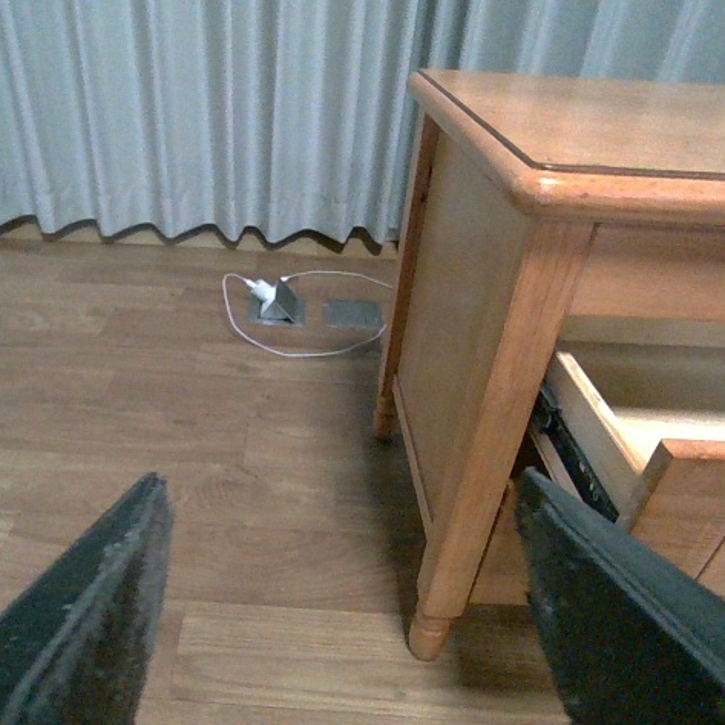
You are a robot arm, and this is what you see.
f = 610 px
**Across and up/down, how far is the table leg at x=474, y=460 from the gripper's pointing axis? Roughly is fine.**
Aligning the claw with the table leg at x=474, y=460 in the gripper's frame takes 14 centimetres right and 23 centimetres down.

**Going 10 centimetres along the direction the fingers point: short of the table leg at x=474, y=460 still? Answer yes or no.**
yes

